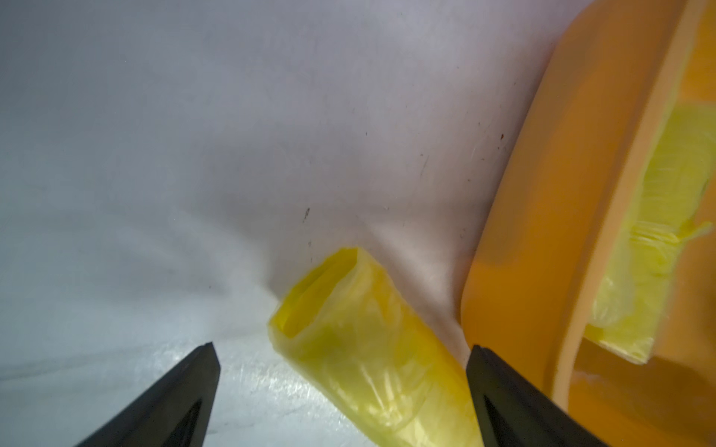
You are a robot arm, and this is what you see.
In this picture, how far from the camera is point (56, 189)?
3.8 inches
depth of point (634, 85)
3.7 inches
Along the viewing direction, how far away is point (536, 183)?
4.7 inches
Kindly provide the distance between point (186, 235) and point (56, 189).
1.9 inches
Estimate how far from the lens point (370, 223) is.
5.3 inches
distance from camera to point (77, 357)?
4.1 inches
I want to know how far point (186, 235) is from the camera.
4.4 inches
